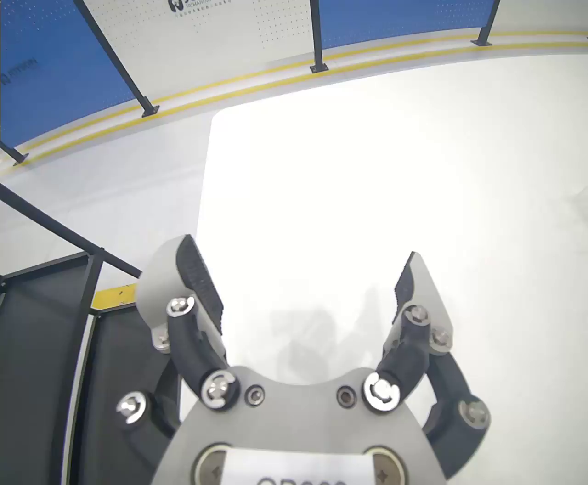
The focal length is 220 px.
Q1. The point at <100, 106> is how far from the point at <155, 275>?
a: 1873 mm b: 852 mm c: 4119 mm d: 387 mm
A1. a

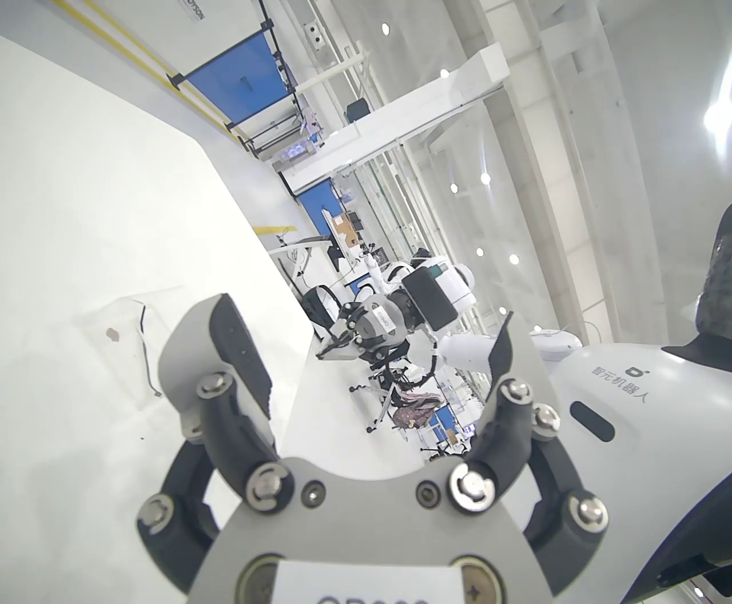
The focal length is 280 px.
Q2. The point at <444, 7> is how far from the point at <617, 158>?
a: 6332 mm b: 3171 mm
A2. b

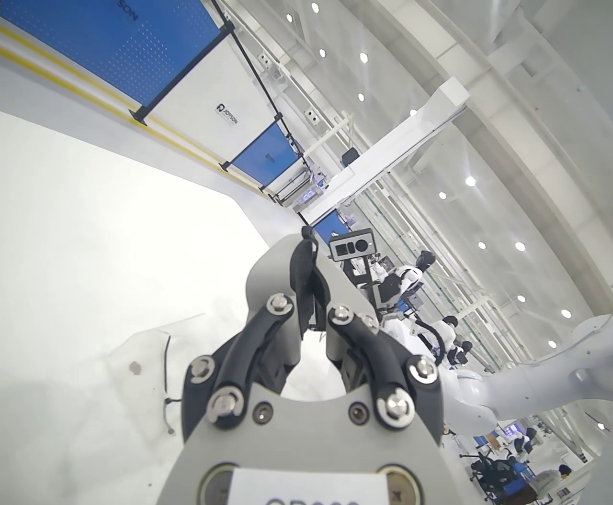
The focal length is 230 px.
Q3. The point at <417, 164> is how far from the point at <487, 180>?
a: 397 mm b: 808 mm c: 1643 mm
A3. c

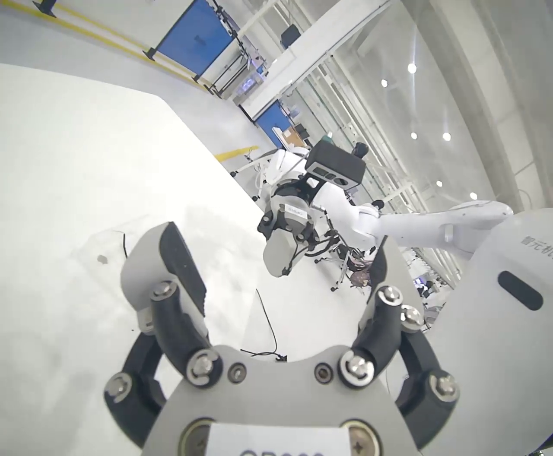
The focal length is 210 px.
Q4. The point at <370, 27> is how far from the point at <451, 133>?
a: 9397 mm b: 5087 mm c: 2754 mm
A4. c

